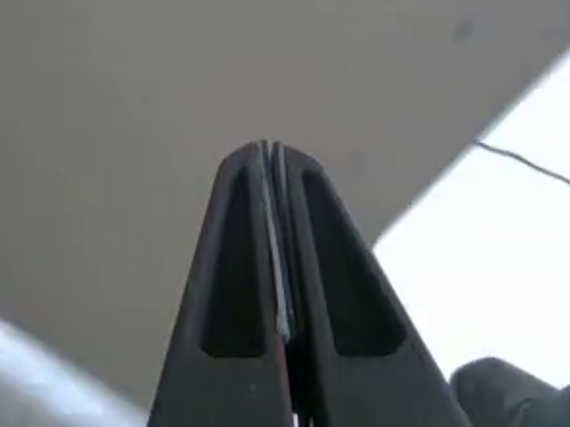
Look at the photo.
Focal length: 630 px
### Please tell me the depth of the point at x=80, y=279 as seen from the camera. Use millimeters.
Depth: 568 millimeters.

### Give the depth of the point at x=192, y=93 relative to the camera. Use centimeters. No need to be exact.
The point at x=192, y=93 sits about 38 centimeters away.

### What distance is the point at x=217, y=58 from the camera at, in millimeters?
Looks like 354 millimeters.

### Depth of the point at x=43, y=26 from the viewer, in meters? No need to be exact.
0.37 meters from the camera.

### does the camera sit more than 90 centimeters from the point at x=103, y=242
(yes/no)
no

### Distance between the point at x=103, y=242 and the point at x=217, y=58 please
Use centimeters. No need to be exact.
Roughly 23 centimeters.

